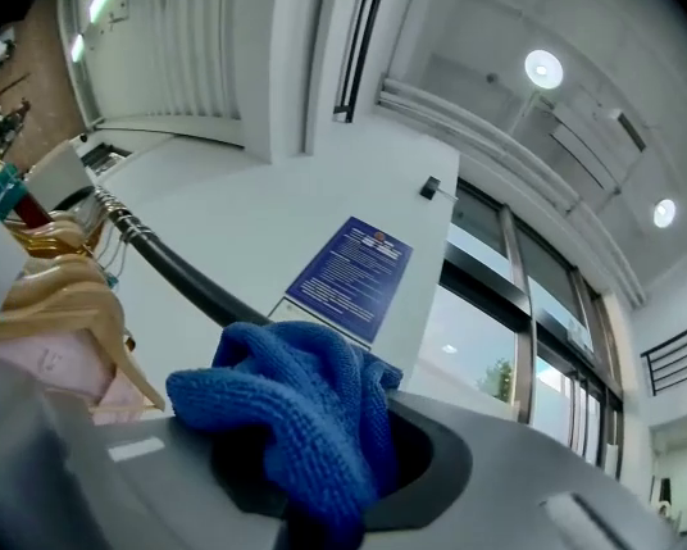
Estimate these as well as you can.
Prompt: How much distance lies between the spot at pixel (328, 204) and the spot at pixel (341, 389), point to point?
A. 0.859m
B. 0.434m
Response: A

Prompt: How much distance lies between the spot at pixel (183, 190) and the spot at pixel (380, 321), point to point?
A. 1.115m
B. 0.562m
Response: A

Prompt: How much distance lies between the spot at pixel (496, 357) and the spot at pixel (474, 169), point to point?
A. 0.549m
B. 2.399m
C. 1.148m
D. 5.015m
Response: B

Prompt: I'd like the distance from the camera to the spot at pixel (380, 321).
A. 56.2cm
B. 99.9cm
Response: A

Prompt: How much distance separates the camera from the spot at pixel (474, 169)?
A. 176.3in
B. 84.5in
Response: B

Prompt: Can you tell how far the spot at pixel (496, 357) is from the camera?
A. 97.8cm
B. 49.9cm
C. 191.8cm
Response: A

